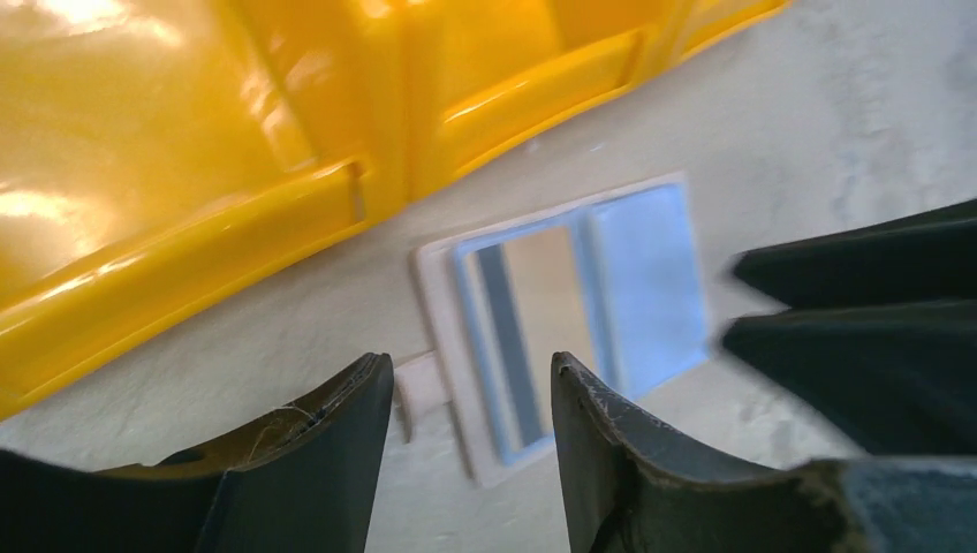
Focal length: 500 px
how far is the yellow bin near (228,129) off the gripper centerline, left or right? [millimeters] left: 77 mm
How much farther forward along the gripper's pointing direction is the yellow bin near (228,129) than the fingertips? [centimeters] 5.9 cm
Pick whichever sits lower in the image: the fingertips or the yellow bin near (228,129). the fingertips
